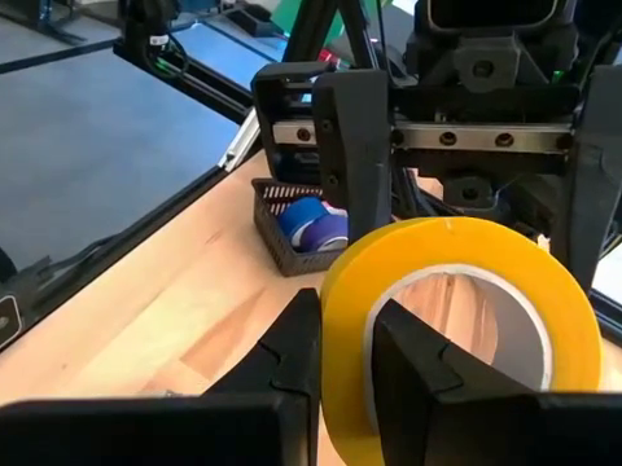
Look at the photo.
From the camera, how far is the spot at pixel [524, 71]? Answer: 141 mm
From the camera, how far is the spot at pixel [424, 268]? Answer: 88 mm
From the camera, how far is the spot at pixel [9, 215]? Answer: 1383 mm
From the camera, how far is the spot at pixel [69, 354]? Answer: 310 mm
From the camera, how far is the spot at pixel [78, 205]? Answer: 1514 mm
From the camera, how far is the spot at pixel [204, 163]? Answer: 528 mm
